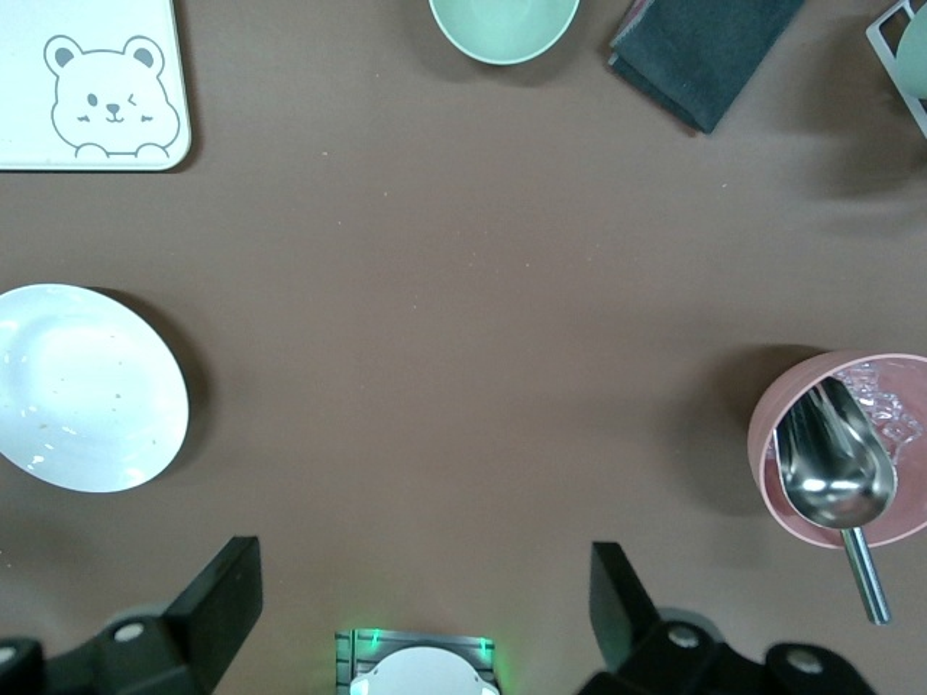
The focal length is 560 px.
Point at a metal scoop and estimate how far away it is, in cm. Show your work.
Location: (837, 477)
Edge pixels: (819, 525), (895, 474)
Span in pixels = √((895 - 819)² + (525 - 474)²) = 92 px
Physical span ≈ 8.2 cm
Depth = focal length · physical span / span in pixels = 560 · 8.2 / 92 = 49.9 cm
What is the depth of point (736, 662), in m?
0.104
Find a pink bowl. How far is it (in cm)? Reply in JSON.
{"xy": [903, 372], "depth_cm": 53.3}
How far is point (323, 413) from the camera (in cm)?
59.4
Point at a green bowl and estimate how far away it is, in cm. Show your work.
Location: (500, 32)
Edge pixels: (443, 32), (564, 32)
Span in pixels = 564 - 443 = 121 px
Physical span ≈ 9.6 cm
Depth = focal length · physical span / span in pixels = 560 · 9.6 / 121 = 44.4 cm
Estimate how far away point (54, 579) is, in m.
0.664
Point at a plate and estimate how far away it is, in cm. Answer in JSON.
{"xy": [94, 409], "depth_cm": 58.4}
